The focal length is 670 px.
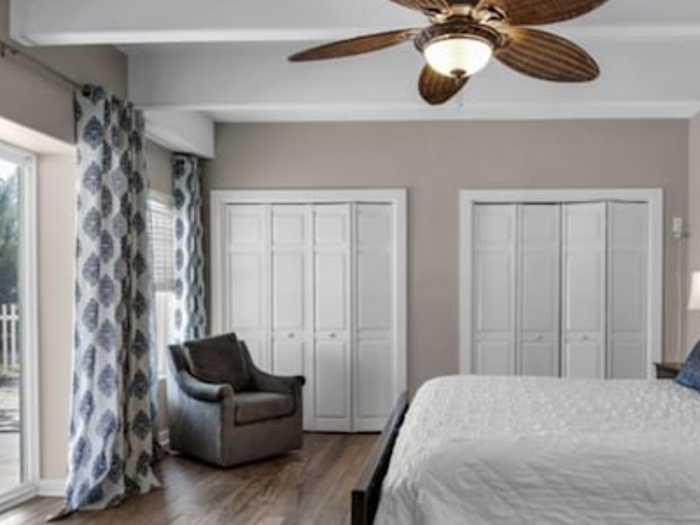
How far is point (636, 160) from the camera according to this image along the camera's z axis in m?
5.35

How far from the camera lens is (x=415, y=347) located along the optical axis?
219 inches

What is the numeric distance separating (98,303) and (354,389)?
2.36 meters

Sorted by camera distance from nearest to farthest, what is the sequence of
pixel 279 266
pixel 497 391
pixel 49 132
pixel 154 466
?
1. pixel 497 391
2. pixel 49 132
3. pixel 154 466
4. pixel 279 266

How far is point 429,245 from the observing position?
557cm

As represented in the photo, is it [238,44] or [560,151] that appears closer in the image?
[238,44]

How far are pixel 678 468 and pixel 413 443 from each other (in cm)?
80

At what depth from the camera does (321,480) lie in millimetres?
4186

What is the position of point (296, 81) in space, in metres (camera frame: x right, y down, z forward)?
(-0.32, -1.13, 4.34)

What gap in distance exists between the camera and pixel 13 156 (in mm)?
4012

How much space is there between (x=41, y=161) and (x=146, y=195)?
601mm

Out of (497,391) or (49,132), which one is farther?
(49,132)

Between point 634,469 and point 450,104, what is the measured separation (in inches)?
129

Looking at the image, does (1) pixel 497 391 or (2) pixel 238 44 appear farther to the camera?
(2) pixel 238 44

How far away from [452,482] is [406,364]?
12.2 ft

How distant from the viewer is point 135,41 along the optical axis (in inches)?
133

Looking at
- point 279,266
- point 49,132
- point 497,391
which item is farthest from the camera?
point 279,266

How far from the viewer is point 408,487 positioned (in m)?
1.86

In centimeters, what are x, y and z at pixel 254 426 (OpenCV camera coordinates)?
(-65, 113, 462)

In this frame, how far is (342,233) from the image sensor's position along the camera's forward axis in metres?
5.64

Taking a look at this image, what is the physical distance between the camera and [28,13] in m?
3.42

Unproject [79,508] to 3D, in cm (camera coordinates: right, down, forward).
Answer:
(-147, 135, 374)

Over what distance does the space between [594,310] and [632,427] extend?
10.9 feet
